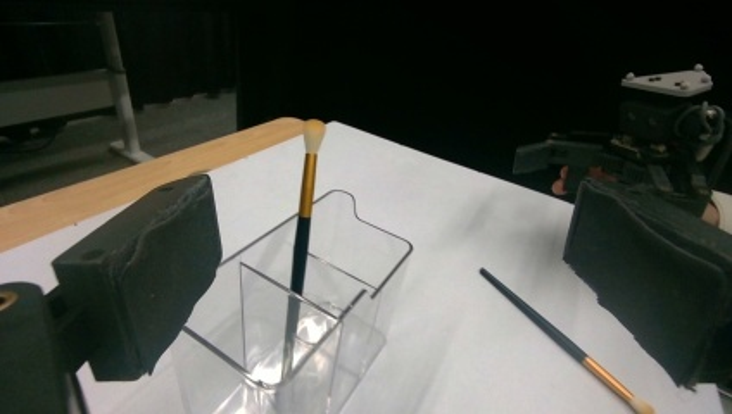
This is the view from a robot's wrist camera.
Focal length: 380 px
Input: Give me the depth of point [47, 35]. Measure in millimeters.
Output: 1492 mm
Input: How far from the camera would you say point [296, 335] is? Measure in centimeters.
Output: 17.8 cm
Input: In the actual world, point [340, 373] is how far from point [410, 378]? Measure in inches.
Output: 3.1 in
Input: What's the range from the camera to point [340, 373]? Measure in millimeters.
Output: 190 mm
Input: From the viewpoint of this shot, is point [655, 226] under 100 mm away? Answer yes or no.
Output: yes
